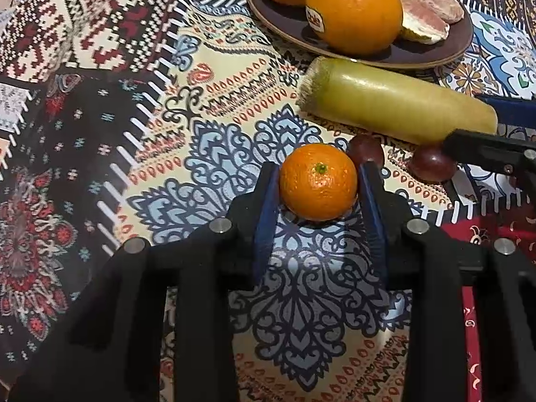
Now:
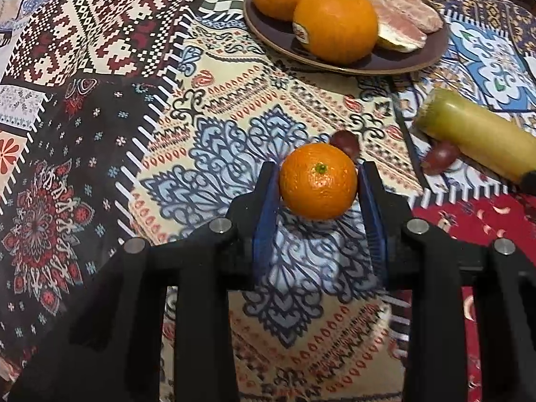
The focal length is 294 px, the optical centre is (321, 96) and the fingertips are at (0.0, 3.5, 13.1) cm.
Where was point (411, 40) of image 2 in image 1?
[435, 31]
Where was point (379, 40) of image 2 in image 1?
[402, 29]
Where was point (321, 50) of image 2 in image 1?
[337, 39]
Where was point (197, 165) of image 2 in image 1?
[194, 178]
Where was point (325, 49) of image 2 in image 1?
[342, 38]
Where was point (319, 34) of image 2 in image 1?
[335, 20]
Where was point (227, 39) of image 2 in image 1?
[228, 27]
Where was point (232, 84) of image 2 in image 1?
[234, 80]
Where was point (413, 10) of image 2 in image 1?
out of view
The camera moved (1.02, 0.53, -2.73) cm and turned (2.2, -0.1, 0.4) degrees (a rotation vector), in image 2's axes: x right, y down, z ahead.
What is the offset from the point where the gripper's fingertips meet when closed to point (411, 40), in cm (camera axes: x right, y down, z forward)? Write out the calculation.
In image 1: (435, 31)
Lens distortion: too large to triangulate
Depth by eye ~ 23.3 cm
Right of the camera ~ 7.5 cm
Down from the camera ~ -4.6 cm
Offset = (right, down, depth) - fingertips = (7.5, -4.6, 23.3) - (0.0, 3.5, 13.1) = (7.5, -8.1, 10.2) cm
Would the fingertips close on that exact spot? no
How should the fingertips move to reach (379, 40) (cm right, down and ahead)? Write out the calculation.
In image 1: (402, 29)
Lens distortion: small
With the camera's turn undone = (402, 29) rotated by (-2.2, 0.1, -0.4) degrees = (401, 40)
Parallax in x = 401 - 379 = 22 px
Pixels from centre = 401 - 321 = 80 px
Depth = (focal length * move right - pixels from centre * move ahead) / parallax = (294 * 1.02 - 80 * (-2.73)) / 22 = (299.88 - (-218.4)) / 22 = 518.28 / 22 = 23.6 cm
Right of the camera ~ 4.8 cm
Down from the camera ~ -4.6 cm
Offset = (right, down, depth) - fingertips = (4.8, -4.6, 23.6) - (0.0, 3.5, 13.1) = (4.8, -8.1, 10.5) cm
Would the fingertips close on that exact spot? no
